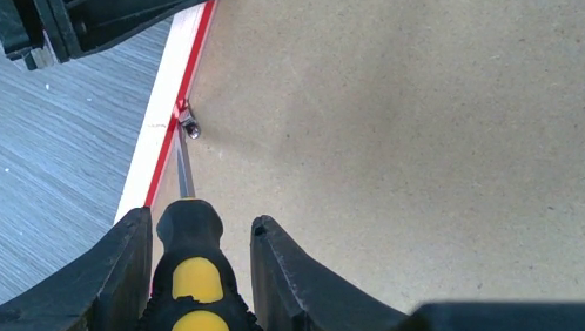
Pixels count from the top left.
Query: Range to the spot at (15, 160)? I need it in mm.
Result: Approx. 323 mm.
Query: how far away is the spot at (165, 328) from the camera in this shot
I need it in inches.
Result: Approx. 4.1 in.
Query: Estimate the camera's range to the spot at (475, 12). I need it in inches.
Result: Approx. 8.0 in.
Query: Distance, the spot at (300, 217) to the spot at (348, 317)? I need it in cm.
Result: Approx. 16.5 cm.
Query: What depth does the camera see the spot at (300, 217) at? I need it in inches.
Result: Approx. 9.5 in.
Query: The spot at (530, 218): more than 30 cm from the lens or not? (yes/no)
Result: No.
